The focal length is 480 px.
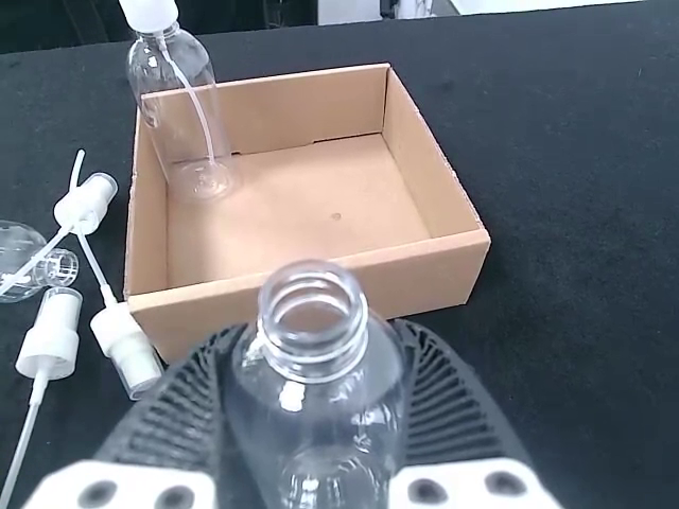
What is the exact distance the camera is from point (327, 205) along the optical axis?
10.83 inches

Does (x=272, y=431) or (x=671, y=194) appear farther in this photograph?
(x=671, y=194)

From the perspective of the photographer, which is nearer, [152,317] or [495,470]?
[495,470]

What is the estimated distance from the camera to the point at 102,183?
0.895 ft

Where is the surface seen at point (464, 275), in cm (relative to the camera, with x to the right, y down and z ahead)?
(5.8, 1.2, 21.6)

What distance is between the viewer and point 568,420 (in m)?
0.205

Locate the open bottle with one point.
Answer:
(313, 366)

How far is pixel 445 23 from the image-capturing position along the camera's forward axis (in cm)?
37.8

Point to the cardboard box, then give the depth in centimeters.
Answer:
(318,217), 27.0 centimeters

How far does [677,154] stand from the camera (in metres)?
0.293

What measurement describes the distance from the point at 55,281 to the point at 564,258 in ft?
0.852

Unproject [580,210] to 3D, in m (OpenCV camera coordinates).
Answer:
(0.138, -0.021, 0.270)

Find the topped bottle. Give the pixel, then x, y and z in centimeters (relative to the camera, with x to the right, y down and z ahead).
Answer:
(170,74), at (-7.7, -8.2, 22.9)

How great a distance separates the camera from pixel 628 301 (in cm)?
23.6

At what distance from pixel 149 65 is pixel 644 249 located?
0.265m

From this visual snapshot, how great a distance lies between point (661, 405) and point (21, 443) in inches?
10.62

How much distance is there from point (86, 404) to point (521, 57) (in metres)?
0.350

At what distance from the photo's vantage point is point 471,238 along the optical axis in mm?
200

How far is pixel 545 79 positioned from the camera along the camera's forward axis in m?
0.337

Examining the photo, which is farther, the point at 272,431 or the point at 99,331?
the point at 99,331
